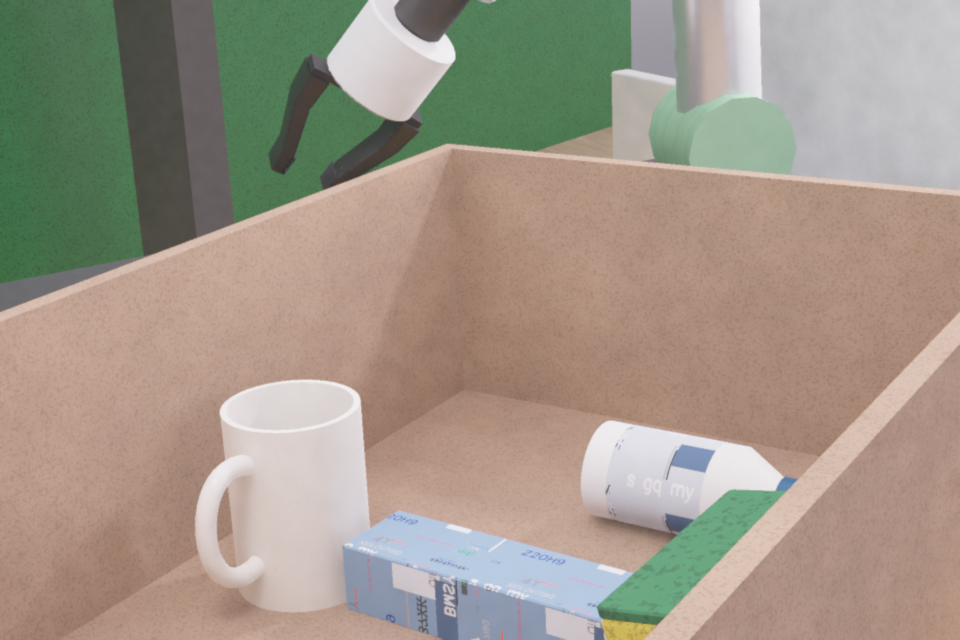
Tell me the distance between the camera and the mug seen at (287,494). approximately 75.1 cm
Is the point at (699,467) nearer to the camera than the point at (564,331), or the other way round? the point at (699,467)
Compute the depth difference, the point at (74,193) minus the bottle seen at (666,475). approximately 337.1 cm
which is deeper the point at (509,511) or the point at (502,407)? the point at (502,407)
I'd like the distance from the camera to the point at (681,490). approximately 80.2 cm
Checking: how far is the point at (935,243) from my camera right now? approximately 84.4 cm
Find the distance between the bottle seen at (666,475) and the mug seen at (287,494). approximately 19.9 cm
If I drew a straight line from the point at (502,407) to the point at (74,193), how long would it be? approximately 337.5 cm
